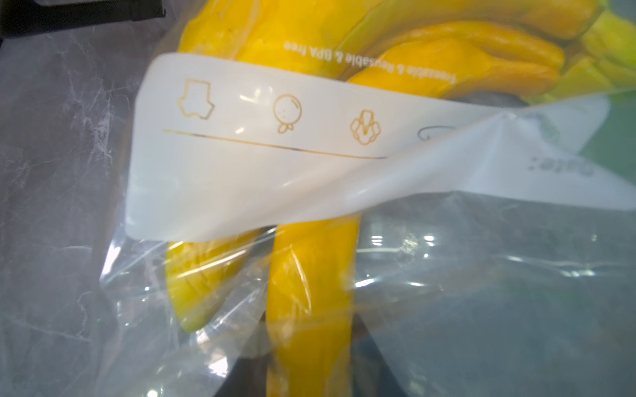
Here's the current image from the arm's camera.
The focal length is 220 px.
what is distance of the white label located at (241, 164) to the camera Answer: Its depth is about 7.1 cm.
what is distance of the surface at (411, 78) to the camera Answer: Its depth is about 7.6 cm.
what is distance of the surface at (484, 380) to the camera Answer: Its depth is about 9.9 cm.
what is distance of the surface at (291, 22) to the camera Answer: Its depth is about 7.2 cm.
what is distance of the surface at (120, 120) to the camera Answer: Its depth is about 16.5 cm.
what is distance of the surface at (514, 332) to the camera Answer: Its depth is about 10.1 cm.
